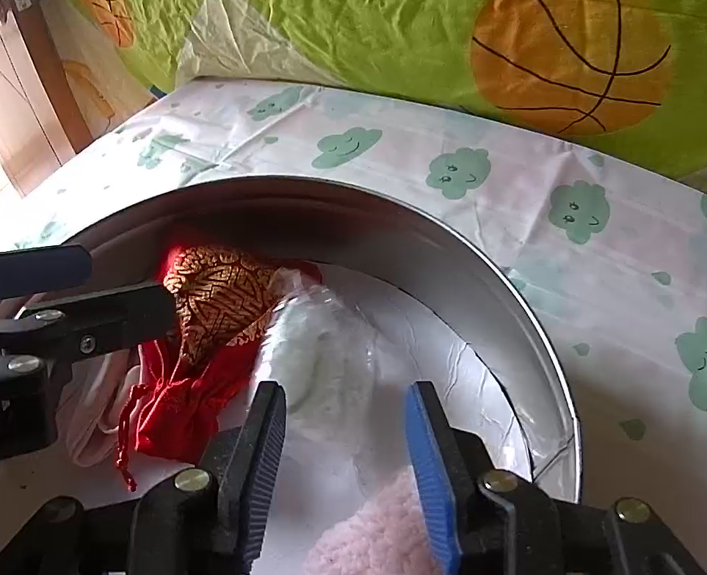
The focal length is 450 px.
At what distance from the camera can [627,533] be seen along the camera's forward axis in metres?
0.062

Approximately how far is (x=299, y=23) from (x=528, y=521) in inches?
15.63

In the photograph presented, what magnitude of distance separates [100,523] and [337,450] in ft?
0.403

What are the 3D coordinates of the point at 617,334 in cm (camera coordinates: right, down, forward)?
(13.8, 2.5, 20.7)

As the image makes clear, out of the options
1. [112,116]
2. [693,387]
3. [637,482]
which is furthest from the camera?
[112,116]

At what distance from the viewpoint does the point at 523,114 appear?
0.315m

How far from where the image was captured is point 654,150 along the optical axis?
0.895 feet

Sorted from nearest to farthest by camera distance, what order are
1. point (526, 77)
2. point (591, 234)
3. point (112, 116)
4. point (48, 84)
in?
point (591, 234)
point (526, 77)
point (48, 84)
point (112, 116)

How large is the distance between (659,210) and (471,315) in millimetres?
191

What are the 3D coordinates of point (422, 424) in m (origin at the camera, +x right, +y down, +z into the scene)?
(0.016, 0.032, 0.103)

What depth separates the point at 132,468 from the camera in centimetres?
18.0

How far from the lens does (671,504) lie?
145 mm

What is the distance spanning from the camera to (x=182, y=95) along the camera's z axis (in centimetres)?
48.4

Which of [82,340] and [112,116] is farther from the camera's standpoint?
[112,116]

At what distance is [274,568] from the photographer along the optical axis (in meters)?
0.150

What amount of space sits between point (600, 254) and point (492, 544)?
8.90 inches

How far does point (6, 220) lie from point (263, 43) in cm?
31.8

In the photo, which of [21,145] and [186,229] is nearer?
[186,229]

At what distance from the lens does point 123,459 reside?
0.167 meters

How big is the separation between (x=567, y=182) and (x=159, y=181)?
325mm

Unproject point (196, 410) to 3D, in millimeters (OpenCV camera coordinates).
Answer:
(-64, 50, 172)

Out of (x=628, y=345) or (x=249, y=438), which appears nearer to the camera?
(x=249, y=438)

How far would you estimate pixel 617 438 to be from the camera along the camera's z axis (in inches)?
6.78
